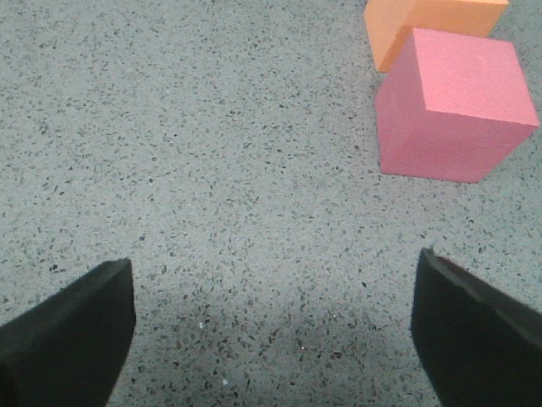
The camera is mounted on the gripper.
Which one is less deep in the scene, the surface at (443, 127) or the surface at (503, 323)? the surface at (503, 323)
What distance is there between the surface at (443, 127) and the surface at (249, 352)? Around 144 mm.
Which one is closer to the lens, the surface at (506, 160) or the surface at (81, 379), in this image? That's the surface at (81, 379).
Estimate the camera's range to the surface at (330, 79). Close to 284 mm.
